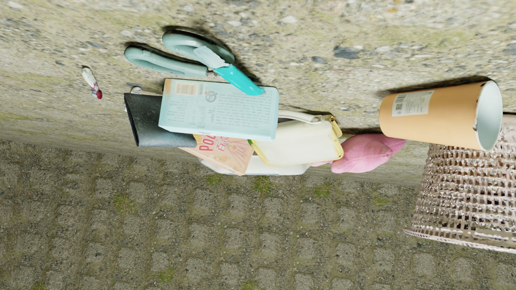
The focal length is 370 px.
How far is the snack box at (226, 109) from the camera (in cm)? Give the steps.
Opposite edges: (160, 103), (278, 114)
True span parallel to the image plane ~ 17.8 cm
Apparent span = sqrt((278 - 160)**2 + (114 - 103)**2) = 119 px
Depth = focal length * true span / apparent span = 370 * 17.8 / 119 = 55.3 cm
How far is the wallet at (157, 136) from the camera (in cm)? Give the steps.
Opposite edges: (124, 93), (195, 145)
True span parallel to the image plane ~ 14.7 cm
Apparent span = sqrt((195 - 124)**2 + (145 - 93)**2) = 88 px
Depth = focal length * true span / apparent span = 370 * 14.7 / 88 = 61.8 cm
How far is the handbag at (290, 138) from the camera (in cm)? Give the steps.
Opposite edges: (248, 142), (341, 131)
True span parallel to the image plane ~ 17.4 cm
Apparent span = sqrt((341 - 248)**2 + (142 - 131)**2) = 94 px
Depth = focal length * true span / apparent span = 370 * 17.4 / 94 = 68.5 cm
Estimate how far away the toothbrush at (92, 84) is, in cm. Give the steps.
Opposite edges: (83, 66), (99, 99)
True span parallel to the image plane ~ 6.1 cm
Apparent span = sqrt((99 - 83)**2 + (99 - 66)**2) = 37 px
Depth = focal length * true span / apparent span = 370 * 6.1 / 37 = 61.0 cm
